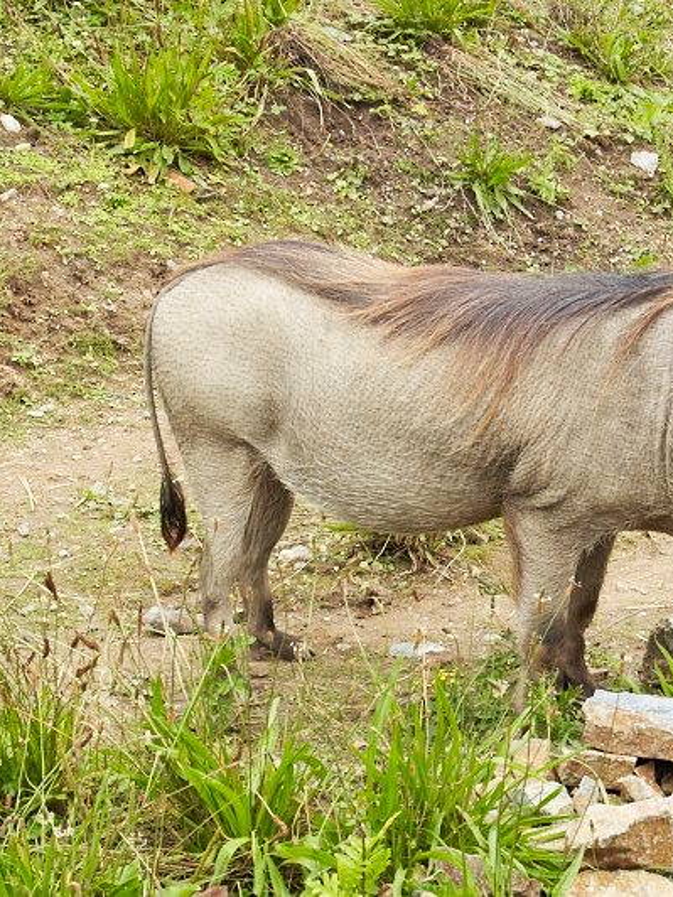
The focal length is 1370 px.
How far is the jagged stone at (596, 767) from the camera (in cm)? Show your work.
Edges: (557, 765), (633, 772)
Actual size ≈ 19.5 cm
Apparent size = √((633 - 557)² + (772 - 765)²) = 76 px
Distance = focal length · actual size / apparent size = 1370 · 19.5 / 76 = 351.5 cm
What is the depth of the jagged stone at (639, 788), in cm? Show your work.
Edges: (620, 794), (656, 787)
Actual size ≈ 9.2 cm
Apparent size = √((656 - 620)² + (794 - 787)²) = 37 px
Distance = focal length · actual size / apparent size = 1370 · 9.2 / 37 = 340.6 cm
